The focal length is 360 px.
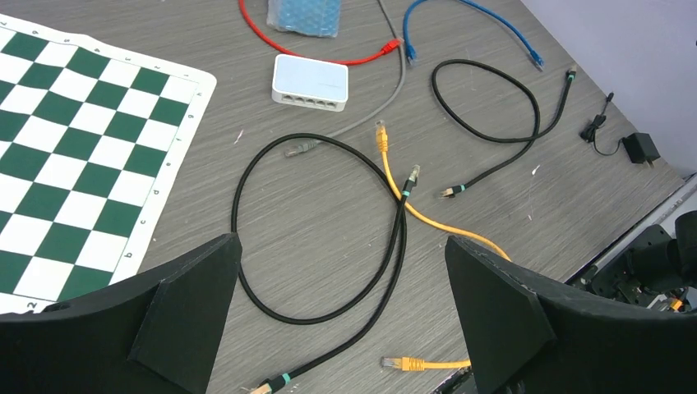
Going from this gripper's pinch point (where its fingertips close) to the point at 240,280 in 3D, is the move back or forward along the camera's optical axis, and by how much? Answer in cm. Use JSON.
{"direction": "forward", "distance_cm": 23.2}

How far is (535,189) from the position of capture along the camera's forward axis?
1.770ft

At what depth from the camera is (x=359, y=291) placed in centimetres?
40.9

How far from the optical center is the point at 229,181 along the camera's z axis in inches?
16.70

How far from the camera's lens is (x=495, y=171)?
1.753 feet

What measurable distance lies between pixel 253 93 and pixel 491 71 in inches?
16.49

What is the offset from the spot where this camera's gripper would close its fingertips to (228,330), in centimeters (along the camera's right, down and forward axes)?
(-11.8, 11.7, 21.0)

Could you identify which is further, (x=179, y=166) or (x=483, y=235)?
(x=483, y=235)

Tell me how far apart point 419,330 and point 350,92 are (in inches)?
13.45

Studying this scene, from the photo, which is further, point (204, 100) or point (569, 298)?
point (204, 100)

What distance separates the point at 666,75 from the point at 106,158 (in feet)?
2.925

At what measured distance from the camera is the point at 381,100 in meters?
0.536

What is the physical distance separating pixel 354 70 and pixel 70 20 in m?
0.385

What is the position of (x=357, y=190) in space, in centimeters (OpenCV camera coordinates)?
(1.2, -1.0, 46.3)

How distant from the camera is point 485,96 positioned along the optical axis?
597 millimetres

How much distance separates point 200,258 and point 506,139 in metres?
0.547

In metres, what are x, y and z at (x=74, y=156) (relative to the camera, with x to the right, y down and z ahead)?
(-0.304, -0.046, 0.390)

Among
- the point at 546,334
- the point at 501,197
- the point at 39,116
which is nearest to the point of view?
the point at 546,334

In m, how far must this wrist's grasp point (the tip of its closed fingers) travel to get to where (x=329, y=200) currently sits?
0.298

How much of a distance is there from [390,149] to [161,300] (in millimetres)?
439

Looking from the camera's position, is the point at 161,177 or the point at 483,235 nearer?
the point at 161,177

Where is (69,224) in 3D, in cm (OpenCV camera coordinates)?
(-28.7, 2.8, 36.1)

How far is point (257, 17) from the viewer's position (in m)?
0.543

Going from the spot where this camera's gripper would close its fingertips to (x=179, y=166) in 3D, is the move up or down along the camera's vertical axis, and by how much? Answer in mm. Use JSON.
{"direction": "up", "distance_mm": 55}

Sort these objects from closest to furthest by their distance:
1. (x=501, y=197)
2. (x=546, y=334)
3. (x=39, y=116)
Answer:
(x=546, y=334)
(x=39, y=116)
(x=501, y=197)

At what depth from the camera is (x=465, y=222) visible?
484mm

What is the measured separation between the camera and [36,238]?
0.349m
